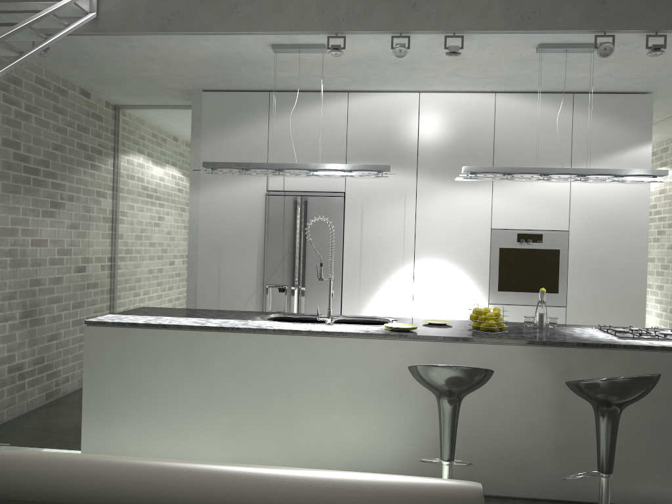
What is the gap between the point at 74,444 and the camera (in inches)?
168

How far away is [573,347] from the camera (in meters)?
3.51

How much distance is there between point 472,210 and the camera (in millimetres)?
5425

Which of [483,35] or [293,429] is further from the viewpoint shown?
[483,35]

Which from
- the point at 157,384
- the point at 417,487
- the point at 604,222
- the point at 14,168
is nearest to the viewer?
the point at 417,487

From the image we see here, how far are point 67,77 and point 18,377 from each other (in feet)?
8.94

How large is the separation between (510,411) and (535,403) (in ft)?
0.51

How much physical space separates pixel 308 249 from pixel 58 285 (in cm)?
236

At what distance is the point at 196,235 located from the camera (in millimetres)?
5677

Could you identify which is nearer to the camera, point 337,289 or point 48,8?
point 48,8

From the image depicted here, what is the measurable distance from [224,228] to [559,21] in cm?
339

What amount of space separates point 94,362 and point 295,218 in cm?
234

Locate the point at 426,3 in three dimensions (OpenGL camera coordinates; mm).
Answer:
(616, 1696, -3973)

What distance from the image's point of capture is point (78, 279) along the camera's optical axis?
5.77m

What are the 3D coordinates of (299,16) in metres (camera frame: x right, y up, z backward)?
(-0.25, 1.65, -4.06)

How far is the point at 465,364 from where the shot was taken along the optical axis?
11.7ft

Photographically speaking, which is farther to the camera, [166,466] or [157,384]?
[157,384]

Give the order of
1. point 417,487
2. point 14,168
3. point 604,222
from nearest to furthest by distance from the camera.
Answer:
point 417,487, point 14,168, point 604,222

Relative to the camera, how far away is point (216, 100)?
18.5 ft

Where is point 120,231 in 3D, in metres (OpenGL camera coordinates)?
(-2.38, 0.22, -6.43)

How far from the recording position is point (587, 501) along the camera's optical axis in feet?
11.5

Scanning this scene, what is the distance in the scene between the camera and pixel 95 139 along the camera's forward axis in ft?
19.8

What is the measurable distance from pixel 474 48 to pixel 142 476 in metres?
3.62
